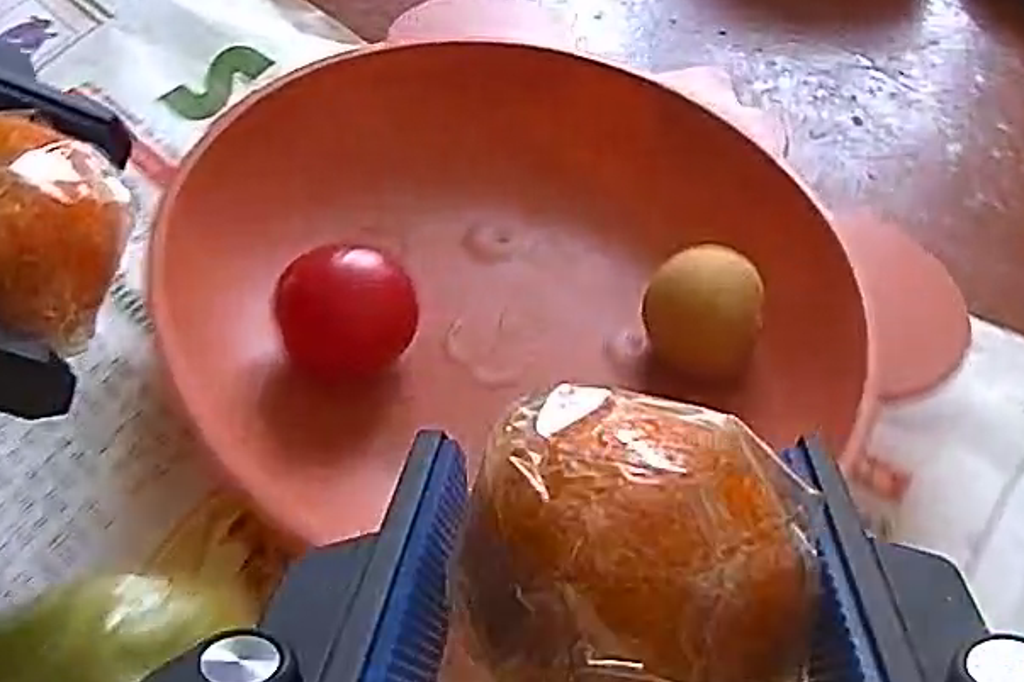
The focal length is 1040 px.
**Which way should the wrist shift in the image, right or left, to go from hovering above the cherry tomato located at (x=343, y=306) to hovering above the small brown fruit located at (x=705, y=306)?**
Right.

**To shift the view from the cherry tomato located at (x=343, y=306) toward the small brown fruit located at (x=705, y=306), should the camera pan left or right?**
Right.

